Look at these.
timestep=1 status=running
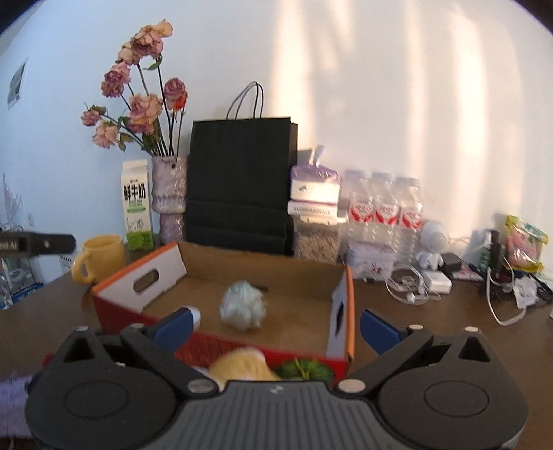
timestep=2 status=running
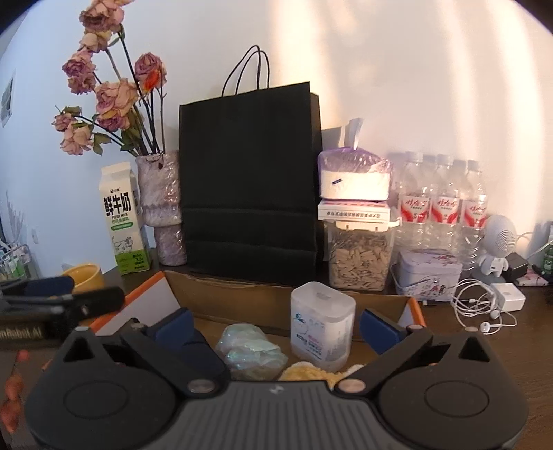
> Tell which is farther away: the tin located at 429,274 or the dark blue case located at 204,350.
The tin
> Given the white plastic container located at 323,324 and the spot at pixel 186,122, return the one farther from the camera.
The spot at pixel 186,122
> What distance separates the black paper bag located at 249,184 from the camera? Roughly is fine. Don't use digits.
Forty-one centimetres
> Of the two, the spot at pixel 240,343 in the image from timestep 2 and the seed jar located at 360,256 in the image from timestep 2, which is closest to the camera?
The spot at pixel 240,343 in the image from timestep 2
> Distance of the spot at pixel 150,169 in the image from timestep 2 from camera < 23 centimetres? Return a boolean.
False
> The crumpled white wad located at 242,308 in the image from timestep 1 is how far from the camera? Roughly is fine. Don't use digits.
Thirty-four centimetres
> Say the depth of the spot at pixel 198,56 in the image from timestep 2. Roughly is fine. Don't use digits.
Forty-four centimetres
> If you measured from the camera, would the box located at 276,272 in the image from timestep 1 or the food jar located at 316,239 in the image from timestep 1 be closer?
The box
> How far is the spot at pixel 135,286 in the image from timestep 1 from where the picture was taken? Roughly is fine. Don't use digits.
Thirty-eight centimetres
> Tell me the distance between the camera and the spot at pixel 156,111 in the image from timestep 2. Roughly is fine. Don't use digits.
Forty-two centimetres
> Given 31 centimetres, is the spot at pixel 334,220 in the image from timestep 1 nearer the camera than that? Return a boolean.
False
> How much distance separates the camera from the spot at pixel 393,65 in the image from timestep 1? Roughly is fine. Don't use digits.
Forty-nine centimetres
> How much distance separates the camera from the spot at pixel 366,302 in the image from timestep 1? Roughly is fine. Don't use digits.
Forty-five centimetres
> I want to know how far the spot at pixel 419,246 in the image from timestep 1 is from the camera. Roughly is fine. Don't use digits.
Fifty-nine centimetres
